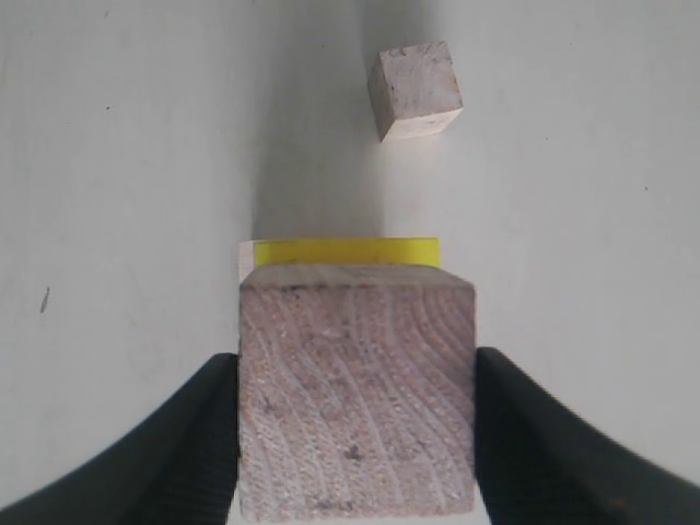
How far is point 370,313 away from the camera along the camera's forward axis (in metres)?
0.10

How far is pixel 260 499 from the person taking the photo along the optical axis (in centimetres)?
6.6

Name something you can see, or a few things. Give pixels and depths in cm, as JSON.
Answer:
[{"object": "yellow cube", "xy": [350, 251], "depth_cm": 17.3}, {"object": "medium wood cube", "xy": [357, 372], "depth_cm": 10.4}]

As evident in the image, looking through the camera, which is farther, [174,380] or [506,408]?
[174,380]

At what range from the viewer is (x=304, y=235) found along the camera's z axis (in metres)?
0.31

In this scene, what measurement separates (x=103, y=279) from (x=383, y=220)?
0.16m

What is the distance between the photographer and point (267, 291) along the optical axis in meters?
0.10

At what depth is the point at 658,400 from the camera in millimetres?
327

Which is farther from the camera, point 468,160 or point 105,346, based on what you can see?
point 468,160

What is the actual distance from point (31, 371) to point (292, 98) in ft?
0.68

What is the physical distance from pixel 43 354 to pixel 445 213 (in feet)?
0.77

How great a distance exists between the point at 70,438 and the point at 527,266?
0.27 meters

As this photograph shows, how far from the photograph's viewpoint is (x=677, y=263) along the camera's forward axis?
340 millimetres

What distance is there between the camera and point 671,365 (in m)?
0.33

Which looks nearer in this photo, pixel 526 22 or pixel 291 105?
pixel 291 105

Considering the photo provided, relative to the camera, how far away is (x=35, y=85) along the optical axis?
30.6 cm

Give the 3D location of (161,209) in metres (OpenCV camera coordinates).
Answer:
(-0.105, -0.018, 0.305)

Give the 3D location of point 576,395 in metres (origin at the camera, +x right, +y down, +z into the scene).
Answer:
(0.135, 0.090, 0.321)
